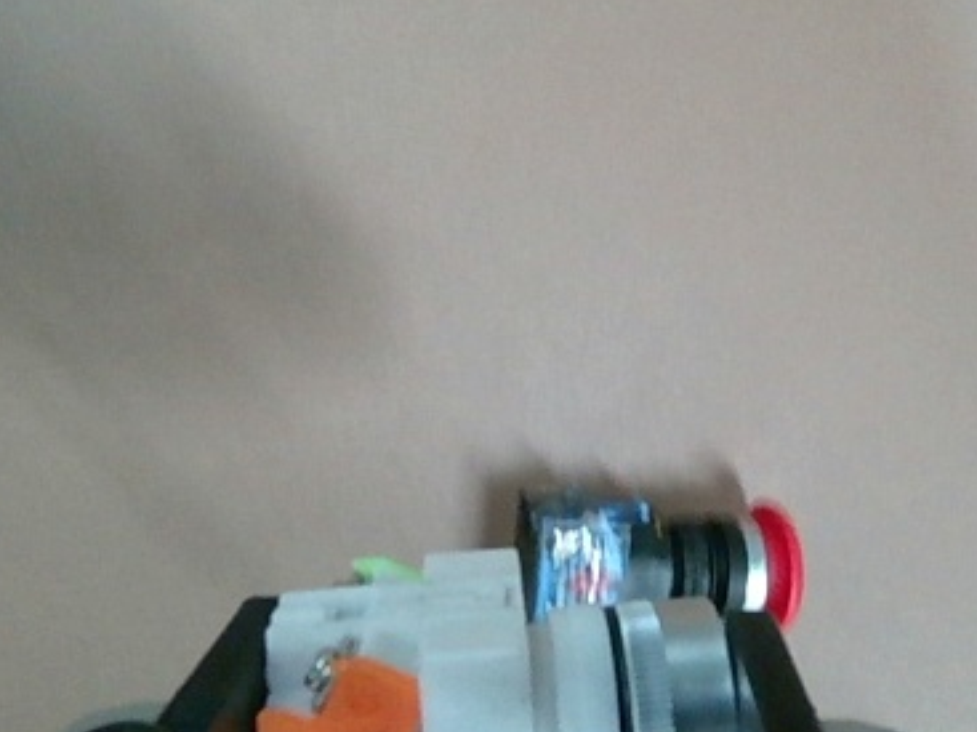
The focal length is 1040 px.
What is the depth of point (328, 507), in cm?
27.4
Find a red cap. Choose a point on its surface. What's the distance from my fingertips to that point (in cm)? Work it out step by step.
Where the fingertips would meet: pixel (510, 694), depth ≈ 16.4 cm
Red cap: pixel (783, 547), depth ≈ 28.4 cm
Forward = object depth - fingertip depth = 28.4 - 16.4 = 12.0 cm
Right of the fingertips ≈ 6.8 cm
Down from the fingertips ≈ 0.5 cm
Distance = sqrt(forward^2 + right^2 + down^2) = sqrt(12.0^2 + 6.8^2 + 0.5^2) = 13.8 cm
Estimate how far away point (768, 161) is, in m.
0.296
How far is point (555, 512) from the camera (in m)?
0.268
